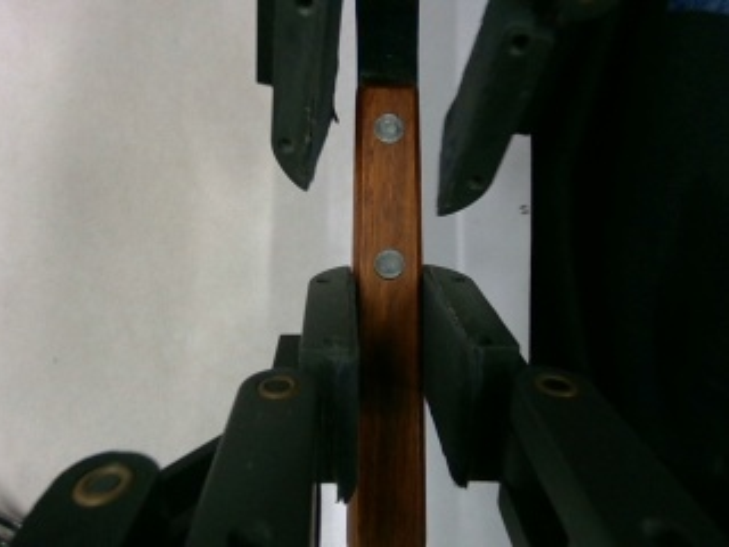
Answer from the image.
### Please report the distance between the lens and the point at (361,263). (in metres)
The depth is 0.089 m.

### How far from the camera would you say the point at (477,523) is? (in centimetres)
About 14.4 cm from the camera.

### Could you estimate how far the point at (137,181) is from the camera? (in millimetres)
Roughly 155 mm from the viewpoint.

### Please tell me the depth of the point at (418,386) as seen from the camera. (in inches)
It's about 3.5 in away.

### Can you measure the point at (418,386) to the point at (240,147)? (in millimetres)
My estimate is 103 mm.

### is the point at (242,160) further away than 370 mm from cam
No

